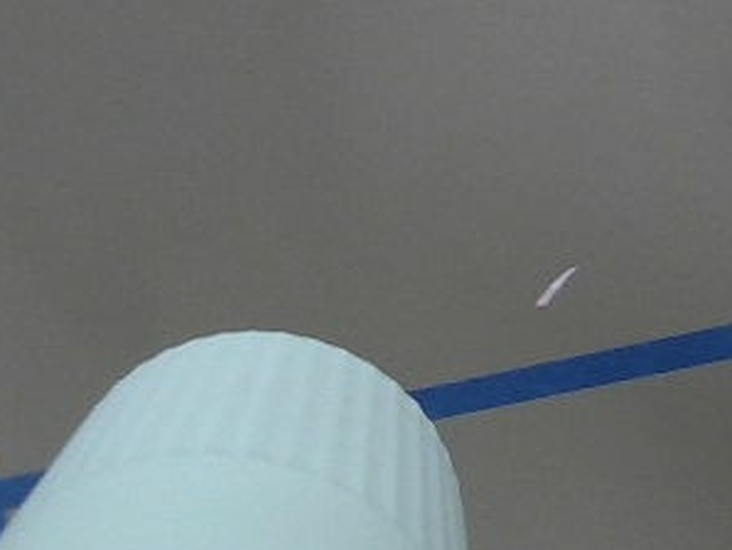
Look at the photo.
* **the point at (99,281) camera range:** 0.341 m
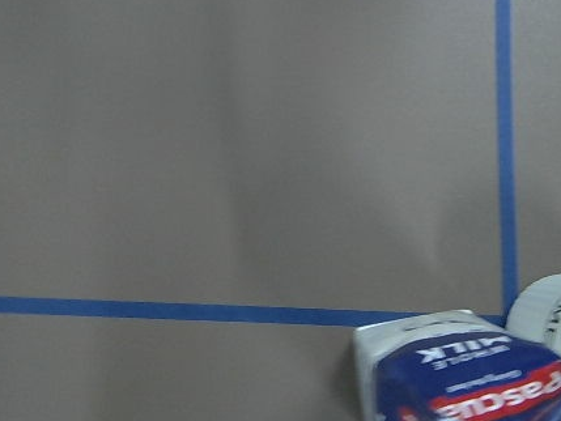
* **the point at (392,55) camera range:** 0.400 m
